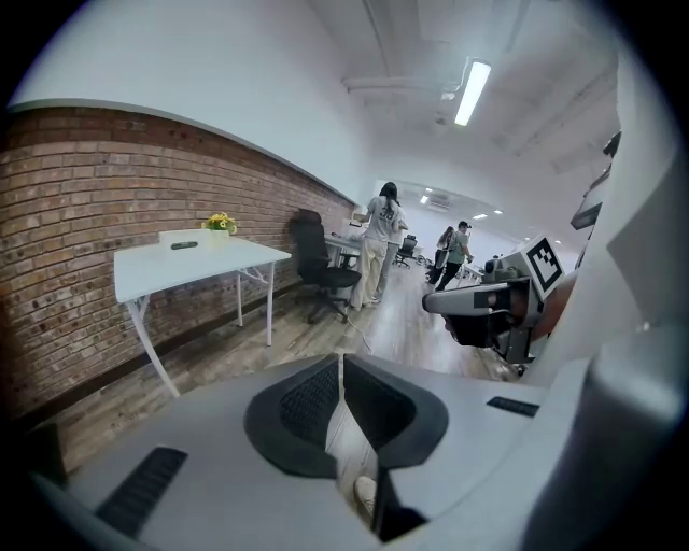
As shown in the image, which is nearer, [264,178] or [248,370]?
[248,370]

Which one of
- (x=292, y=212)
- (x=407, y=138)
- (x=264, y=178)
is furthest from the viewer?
(x=407, y=138)

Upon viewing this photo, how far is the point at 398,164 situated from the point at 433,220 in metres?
1.964

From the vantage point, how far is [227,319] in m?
1.220

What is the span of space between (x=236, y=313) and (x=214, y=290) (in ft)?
1.104

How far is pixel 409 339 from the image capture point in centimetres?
161.4

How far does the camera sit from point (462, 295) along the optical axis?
0.162 meters

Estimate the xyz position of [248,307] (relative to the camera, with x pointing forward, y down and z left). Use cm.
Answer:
(144.2, 28.7, 91.3)

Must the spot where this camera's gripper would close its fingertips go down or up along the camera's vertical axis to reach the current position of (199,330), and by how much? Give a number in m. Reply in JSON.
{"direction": "down", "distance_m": 0.353}

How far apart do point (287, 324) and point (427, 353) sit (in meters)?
1.412

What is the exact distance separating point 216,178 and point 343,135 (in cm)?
177.6

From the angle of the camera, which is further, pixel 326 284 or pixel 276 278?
pixel 276 278

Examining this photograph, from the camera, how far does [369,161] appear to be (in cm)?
292.9

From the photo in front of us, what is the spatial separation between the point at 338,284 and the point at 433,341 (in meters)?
1.279

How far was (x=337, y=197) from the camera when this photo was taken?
2474 mm

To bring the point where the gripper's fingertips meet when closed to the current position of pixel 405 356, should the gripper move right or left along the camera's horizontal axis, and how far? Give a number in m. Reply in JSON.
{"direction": "right", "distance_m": 0.579}

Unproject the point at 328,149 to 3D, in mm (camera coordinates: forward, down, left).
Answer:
(1588, -1498, 150)

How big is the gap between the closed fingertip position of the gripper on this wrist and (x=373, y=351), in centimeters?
142.3

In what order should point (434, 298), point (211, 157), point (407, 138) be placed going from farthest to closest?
point (407, 138) > point (211, 157) > point (434, 298)

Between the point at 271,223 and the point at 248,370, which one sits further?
the point at 271,223

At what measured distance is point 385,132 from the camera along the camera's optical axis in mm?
2668

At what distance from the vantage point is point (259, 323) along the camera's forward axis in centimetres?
136.1

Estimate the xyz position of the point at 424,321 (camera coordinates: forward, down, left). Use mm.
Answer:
(2053, 599, -1140)

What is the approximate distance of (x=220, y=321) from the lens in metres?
1.145

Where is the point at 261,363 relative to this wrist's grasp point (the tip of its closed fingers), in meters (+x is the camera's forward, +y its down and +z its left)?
(0.877, 0.543, 0.570)

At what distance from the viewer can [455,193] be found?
2627mm

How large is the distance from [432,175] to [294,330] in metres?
3.616
